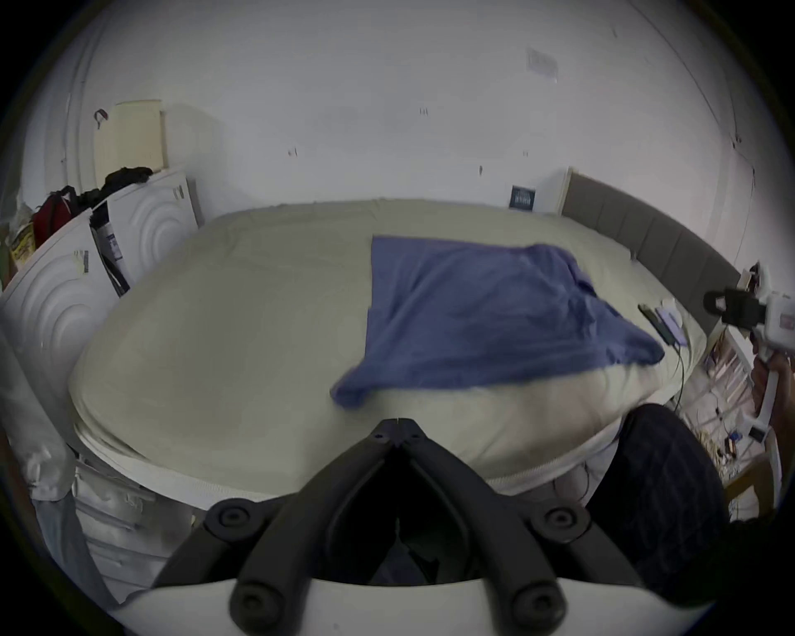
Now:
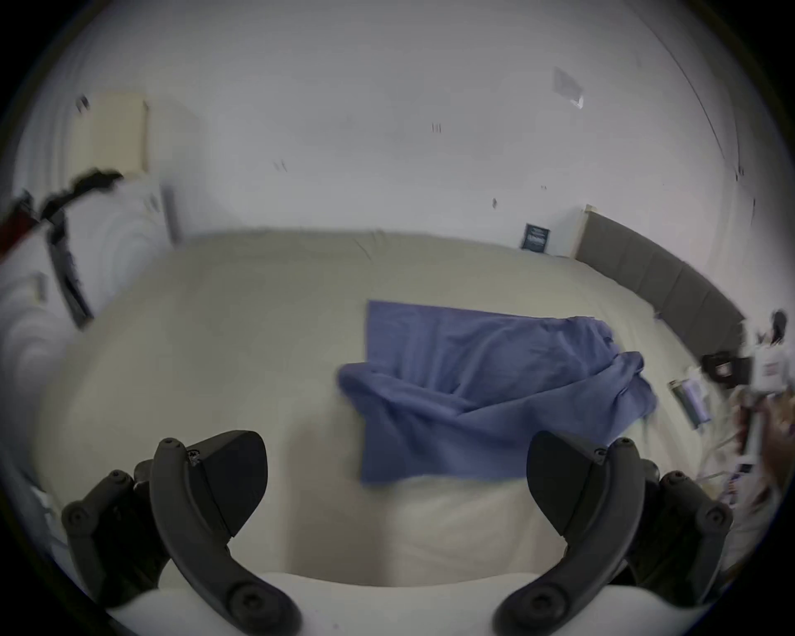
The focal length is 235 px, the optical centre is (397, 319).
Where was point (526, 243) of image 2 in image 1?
[514, 202]
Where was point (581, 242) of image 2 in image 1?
[566, 200]
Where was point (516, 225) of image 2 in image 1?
[504, 187]
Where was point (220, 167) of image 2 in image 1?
[233, 155]
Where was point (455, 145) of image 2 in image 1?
[441, 120]
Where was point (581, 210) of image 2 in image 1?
[564, 172]
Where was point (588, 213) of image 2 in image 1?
[570, 174]
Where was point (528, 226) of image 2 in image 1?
[514, 188]
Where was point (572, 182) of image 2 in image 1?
[553, 146]
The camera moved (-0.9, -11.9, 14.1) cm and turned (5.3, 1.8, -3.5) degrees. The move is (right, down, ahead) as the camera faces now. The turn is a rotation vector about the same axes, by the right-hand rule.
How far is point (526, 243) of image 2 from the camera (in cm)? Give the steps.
Match in image 1: (514, 202)
Lens distortion: too large to triangulate
Depth ≈ 112.5 cm
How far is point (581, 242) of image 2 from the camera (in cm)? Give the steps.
Match in image 1: (566, 200)
Lens distortion: too large to triangulate
Depth ≈ 103.0 cm
